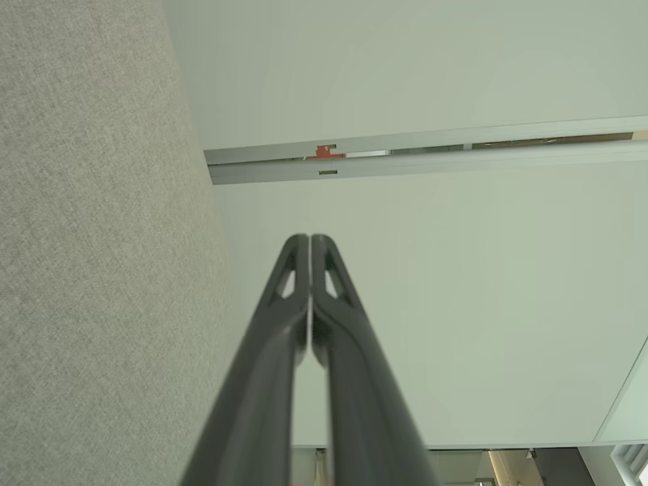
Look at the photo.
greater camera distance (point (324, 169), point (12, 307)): point (324, 169)
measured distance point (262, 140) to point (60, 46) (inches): 20.7
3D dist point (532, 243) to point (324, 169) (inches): 17.2
